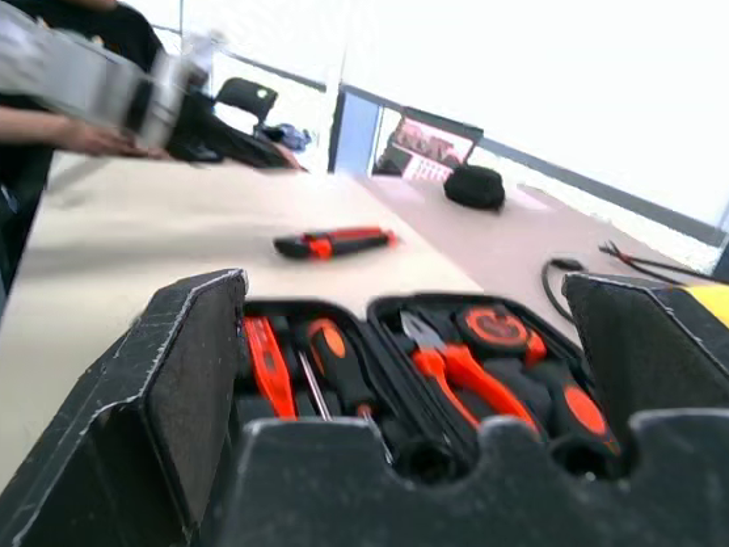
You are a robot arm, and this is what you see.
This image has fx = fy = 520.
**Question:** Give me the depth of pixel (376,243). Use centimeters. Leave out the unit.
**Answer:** 55.5

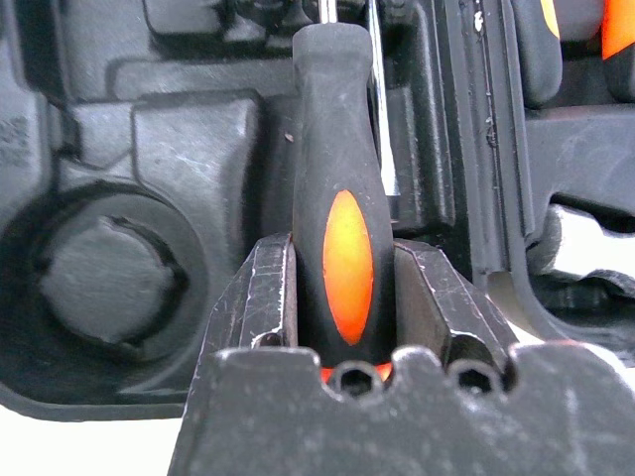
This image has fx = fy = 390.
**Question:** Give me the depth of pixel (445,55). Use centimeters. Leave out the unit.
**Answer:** 11.3

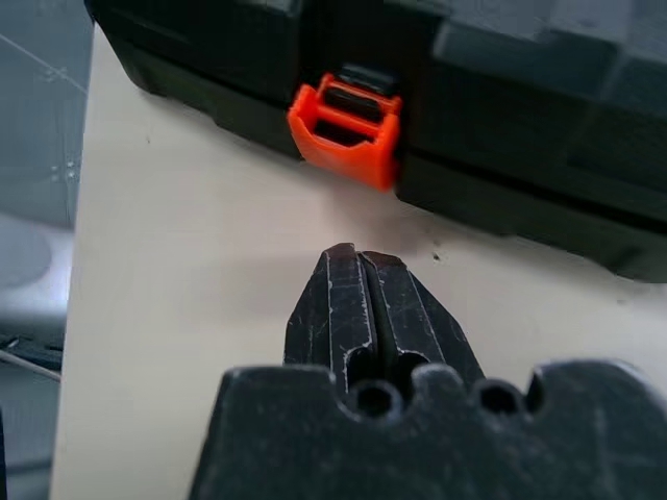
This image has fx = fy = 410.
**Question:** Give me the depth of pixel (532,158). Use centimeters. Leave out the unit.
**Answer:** 10.8

